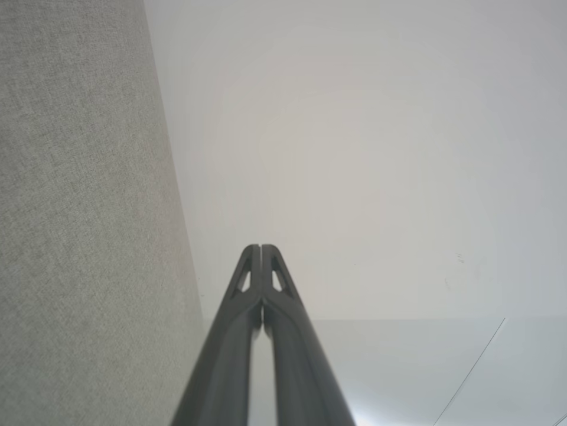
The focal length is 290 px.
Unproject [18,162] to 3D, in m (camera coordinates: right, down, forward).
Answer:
(-0.142, -0.027, 0.143)

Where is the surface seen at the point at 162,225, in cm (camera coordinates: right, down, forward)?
(-14.2, 1.4, 33.2)

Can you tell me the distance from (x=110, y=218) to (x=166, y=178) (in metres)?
0.130

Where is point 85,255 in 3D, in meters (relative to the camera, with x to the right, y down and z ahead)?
(-0.141, 0.030, 0.198)

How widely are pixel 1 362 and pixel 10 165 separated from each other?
10.3 centimetres

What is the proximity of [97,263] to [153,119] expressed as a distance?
0.595ft

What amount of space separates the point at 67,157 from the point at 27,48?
0.212 feet

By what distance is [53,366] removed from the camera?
17.1cm

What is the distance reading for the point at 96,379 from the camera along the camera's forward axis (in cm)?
21.3

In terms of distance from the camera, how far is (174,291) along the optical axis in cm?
37.6

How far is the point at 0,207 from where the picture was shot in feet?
0.440

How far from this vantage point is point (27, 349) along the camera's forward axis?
153 mm

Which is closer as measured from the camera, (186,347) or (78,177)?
(78,177)

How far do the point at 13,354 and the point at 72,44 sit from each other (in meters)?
0.194

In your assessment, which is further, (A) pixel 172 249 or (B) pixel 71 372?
(A) pixel 172 249

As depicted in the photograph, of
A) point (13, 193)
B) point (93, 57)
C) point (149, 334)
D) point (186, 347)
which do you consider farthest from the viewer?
point (186, 347)

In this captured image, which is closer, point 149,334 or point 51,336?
point 51,336

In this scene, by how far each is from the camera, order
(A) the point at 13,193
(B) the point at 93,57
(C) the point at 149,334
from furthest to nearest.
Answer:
1. (C) the point at 149,334
2. (B) the point at 93,57
3. (A) the point at 13,193

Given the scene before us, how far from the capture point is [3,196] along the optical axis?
13.6cm

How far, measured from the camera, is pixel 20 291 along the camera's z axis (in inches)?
5.82

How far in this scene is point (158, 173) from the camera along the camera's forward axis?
0.324 m

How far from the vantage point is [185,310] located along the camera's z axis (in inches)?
16.88

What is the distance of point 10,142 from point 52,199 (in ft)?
0.134
